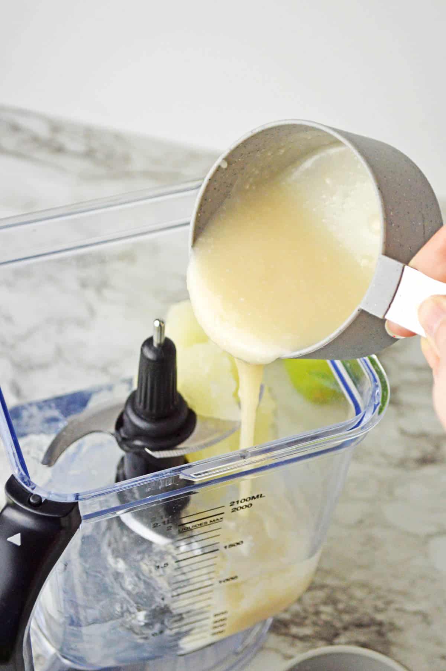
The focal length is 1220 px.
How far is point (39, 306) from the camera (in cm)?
71.4
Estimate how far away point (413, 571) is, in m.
0.733
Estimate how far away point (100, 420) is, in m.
0.681
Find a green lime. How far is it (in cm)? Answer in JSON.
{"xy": [313, 380], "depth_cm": 68.5}
